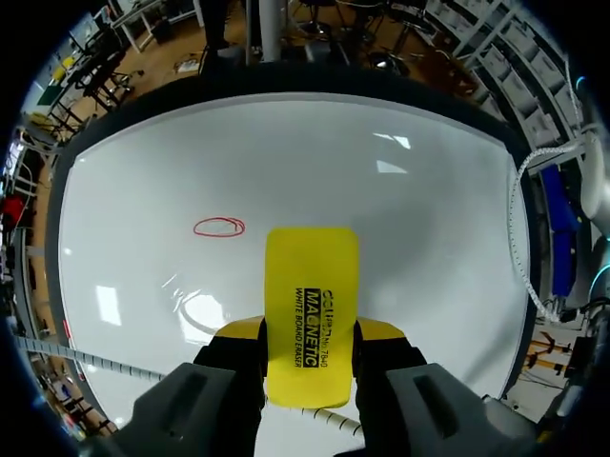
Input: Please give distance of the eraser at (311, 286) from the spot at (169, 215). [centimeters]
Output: Straight line: 16.6 cm.
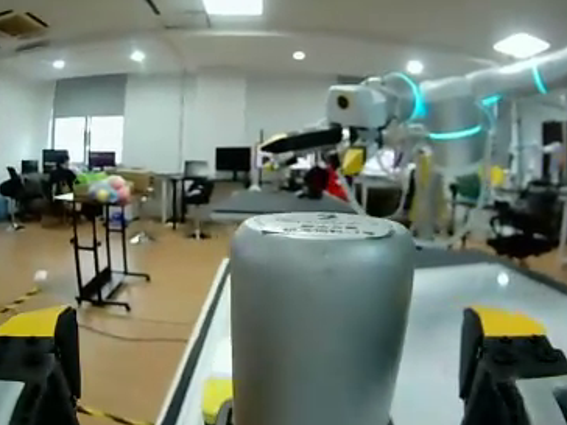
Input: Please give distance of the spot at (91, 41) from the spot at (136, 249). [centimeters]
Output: Straight line: 274.5 cm.
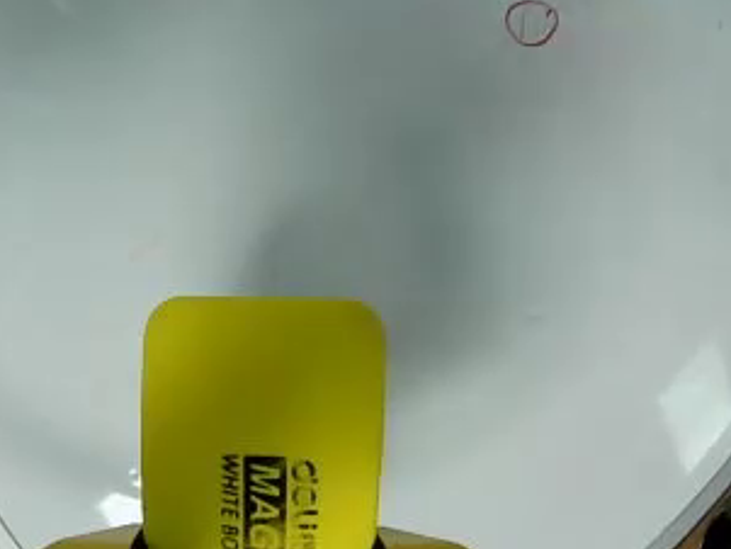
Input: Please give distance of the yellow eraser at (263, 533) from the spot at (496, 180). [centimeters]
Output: Straight line: 17.4 cm.
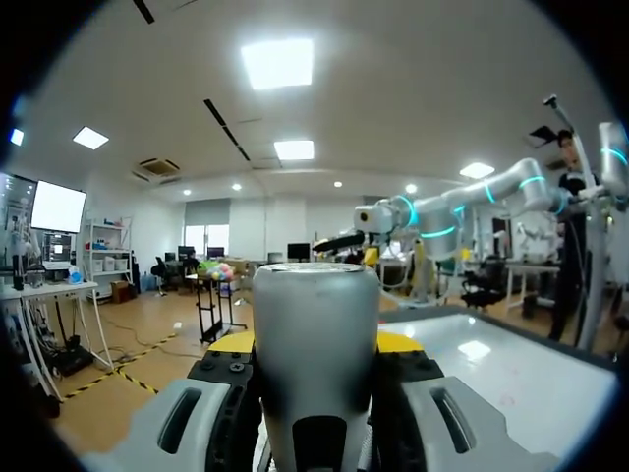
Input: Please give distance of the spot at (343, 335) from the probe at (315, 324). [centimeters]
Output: Straight line: 1.1 cm.
